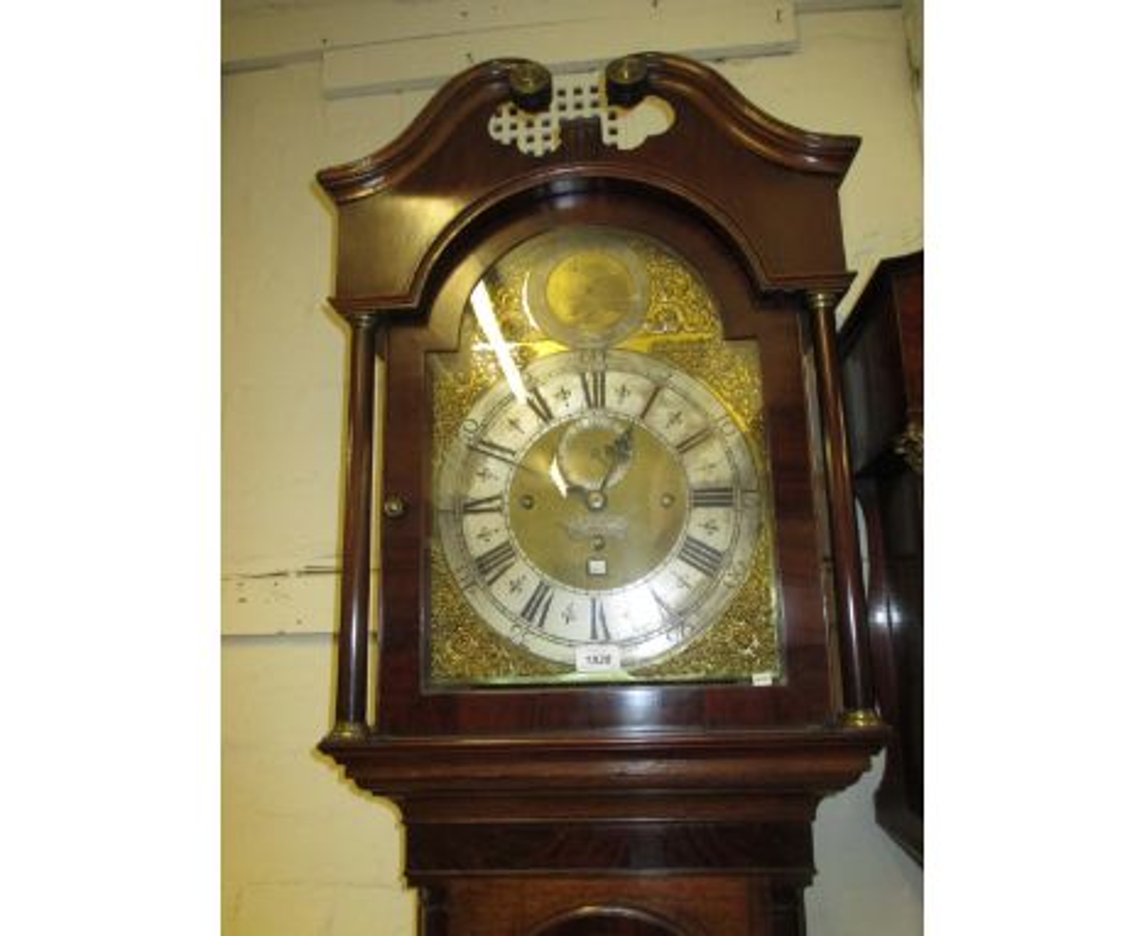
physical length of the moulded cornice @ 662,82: 0.491 m
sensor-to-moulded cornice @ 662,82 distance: 0.833 m
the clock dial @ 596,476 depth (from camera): 0.819 m
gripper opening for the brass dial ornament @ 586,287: 0.118 m
